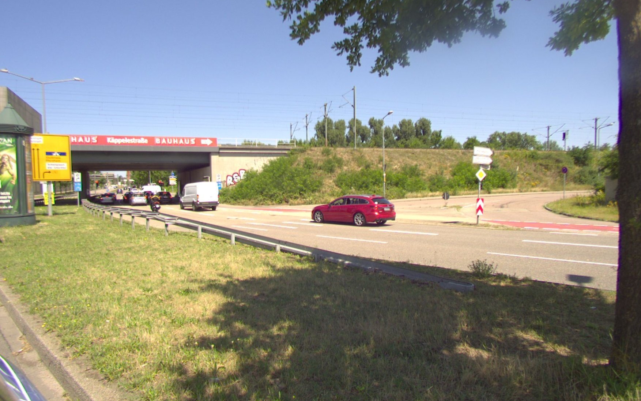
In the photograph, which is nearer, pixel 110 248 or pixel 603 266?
pixel 603 266

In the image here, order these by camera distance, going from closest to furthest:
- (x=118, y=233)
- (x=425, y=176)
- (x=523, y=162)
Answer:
(x=118, y=233)
(x=425, y=176)
(x=523, y=162)

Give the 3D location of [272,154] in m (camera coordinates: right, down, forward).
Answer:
(-6.30, -5.73, 46.96)

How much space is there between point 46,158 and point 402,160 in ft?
132

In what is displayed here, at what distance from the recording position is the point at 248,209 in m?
36.6

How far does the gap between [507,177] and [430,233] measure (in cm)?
4051

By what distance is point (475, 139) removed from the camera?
2745 inches

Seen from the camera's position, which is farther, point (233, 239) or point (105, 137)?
point (105, 137)

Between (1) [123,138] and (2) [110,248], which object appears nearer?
(2) [110,248]

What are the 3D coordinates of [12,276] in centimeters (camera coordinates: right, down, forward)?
(-511, 122, 586)

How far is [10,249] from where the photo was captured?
9.08 m

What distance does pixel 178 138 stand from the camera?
4258cm

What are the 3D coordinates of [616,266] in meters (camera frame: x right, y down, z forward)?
(5.83, 1.26, 7.48)

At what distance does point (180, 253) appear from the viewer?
8726 millimetres

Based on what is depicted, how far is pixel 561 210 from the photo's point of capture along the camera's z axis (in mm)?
24443

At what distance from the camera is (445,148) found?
225 feet

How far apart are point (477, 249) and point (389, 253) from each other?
7.98ft

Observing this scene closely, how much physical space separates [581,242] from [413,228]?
6.02 m

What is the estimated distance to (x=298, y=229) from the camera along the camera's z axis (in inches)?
648

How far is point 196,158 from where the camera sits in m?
45.4

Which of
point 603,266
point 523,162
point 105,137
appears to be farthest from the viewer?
point 523,162

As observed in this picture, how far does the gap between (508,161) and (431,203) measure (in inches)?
1071

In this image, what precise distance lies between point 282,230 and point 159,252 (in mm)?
7539
